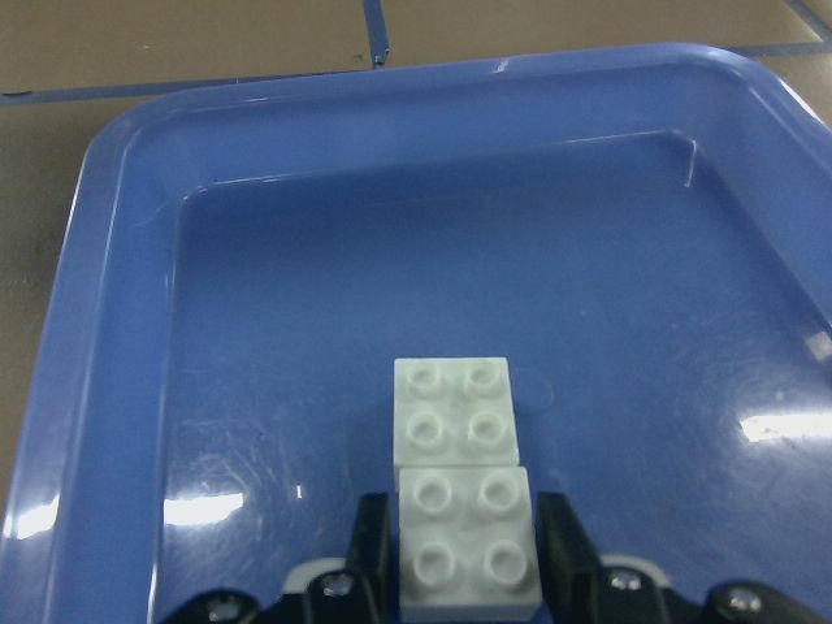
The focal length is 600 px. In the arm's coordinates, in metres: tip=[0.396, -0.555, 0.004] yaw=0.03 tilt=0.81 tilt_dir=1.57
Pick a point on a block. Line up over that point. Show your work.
Block: pixel (466, 532)
Where the gripper would land: (463, 529)
Gap right in the picture ≈ -0.001 m
Gap up in the picture ≈ -0.007 m
Picture right, in the arm's axes = (cos(yaw), sin(yaw)) = (cos(0.03), sin(0.03)) = (1.000, 0.030)
Picture up, in the arm's axes = (-sin(yaw), cos(yaw)) = (-0.030, 1.000)
Move = gap right · picture right + gap up · picture up = -0.001 · (1.000, 0.030) + (-0.007) · (-0.030, 1.000) = (-0.001, -0.007) m
New position = tip + move = (0.396, -0.555) + (-0.001, -0.007) = (0.395, -0.562) m
Distance to move = √((-0.001)² + (-0.007)²) = 0.007 m
Lined up before the move (within 0.02 m)? 0.007 < 0.02, so yes
